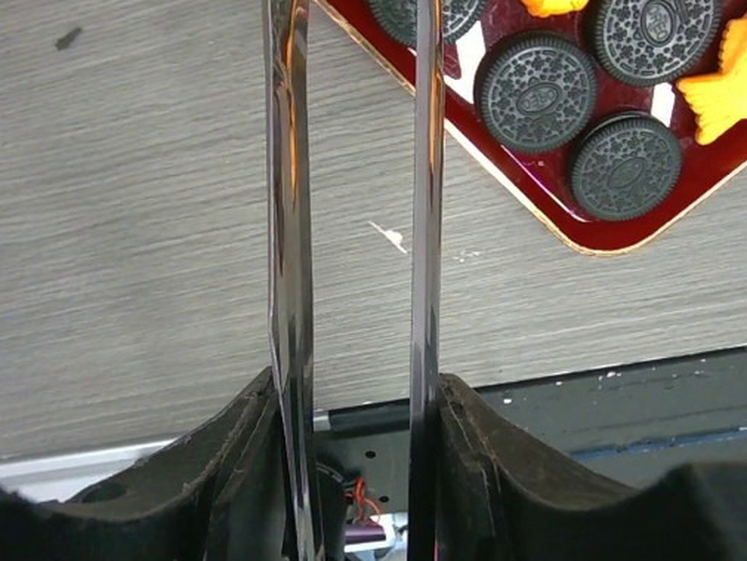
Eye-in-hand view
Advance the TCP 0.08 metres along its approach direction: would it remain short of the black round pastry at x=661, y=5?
yes
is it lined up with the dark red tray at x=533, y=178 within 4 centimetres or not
no
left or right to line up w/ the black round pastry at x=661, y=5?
right
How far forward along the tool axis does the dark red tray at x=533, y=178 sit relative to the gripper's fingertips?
4.6 inches
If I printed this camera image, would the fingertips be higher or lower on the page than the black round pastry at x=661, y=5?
lower
